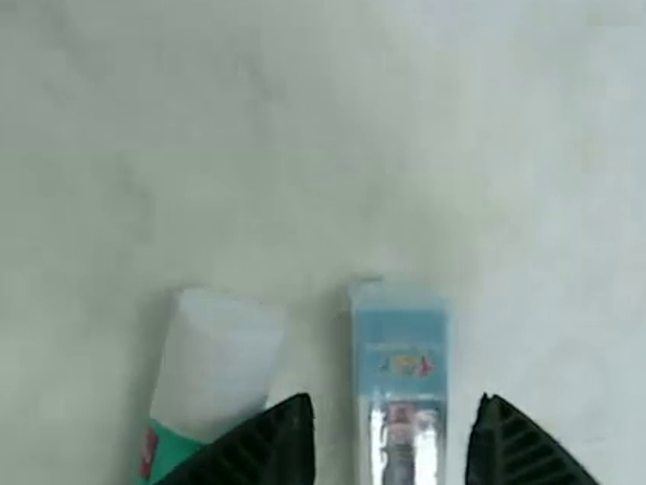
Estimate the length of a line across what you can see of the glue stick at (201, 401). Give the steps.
Physical size ≈ 1.9 cm
Endpoints: (153, 390), (253, 413)
Size in the image = √((253 − 153)² + (413 − 390)²) = 103 px
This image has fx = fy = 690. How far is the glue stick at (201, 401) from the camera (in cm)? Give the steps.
Depth = focal length × physical size / size in the image = 690 × 1.9 / 103 = 12.7 cm
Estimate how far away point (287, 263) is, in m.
0.130
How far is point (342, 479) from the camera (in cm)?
14.5
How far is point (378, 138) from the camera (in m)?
0.125
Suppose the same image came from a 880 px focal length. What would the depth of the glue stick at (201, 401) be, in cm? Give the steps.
Depth = focal length × physical size / size in the image = 880 × 1.9 / 103 = 16.2 cm
